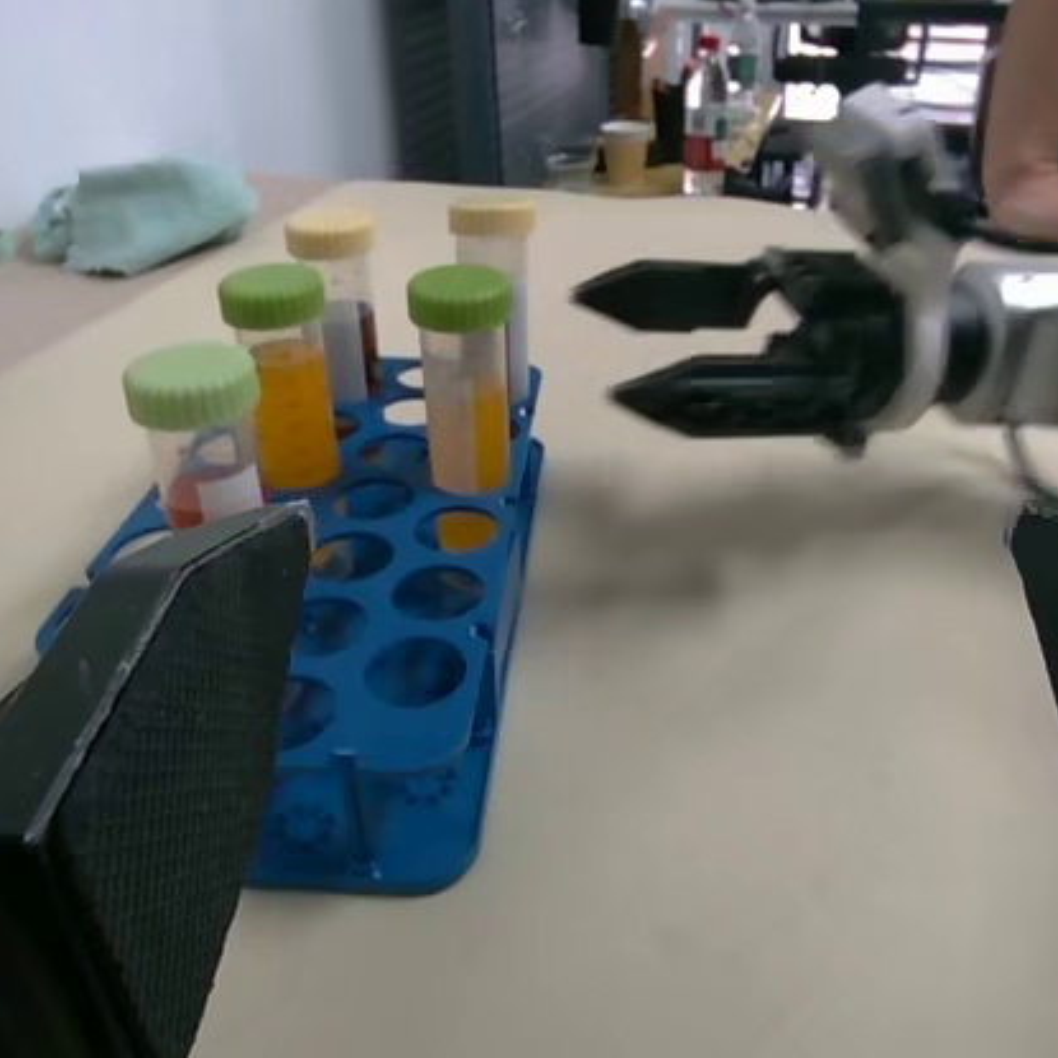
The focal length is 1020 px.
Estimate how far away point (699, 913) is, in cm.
26.2
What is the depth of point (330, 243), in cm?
38.9
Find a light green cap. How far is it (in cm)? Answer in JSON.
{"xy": [187, 388], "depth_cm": 25.8}
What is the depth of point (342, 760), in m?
0.241
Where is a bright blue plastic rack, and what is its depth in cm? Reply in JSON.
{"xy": [401, 656], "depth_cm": 27.7}
